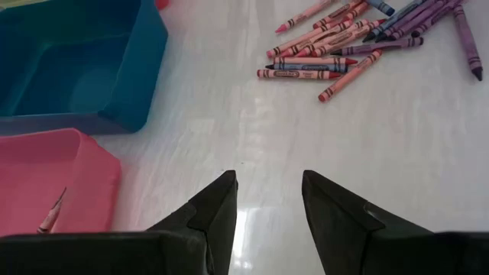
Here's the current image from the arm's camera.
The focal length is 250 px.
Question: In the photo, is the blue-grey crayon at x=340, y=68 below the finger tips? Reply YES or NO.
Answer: NO.

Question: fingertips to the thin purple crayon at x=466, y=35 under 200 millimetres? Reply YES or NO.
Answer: NO

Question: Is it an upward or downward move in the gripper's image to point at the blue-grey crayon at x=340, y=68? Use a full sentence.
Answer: Aiming the end effector at the blue-grey crayon at x=340, y=68 requires, in the camera image, a move up.

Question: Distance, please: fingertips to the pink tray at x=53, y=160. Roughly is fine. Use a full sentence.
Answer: The gap between the jaw tips and the pink tray at x=53, y=160 is about 319 millimetres.

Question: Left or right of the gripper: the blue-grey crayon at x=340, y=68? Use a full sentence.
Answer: To reach the blue-grey crayon at x=340, y=68, the hand has to go right.

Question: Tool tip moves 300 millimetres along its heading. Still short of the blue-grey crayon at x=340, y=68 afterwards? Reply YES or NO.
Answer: NO

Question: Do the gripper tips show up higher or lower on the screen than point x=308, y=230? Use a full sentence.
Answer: The gripper tips are higher in the image.

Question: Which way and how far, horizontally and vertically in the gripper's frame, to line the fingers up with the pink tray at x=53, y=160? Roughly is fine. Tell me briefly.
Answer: You'd move 252 millimetres to the left and 73 millimetres down.

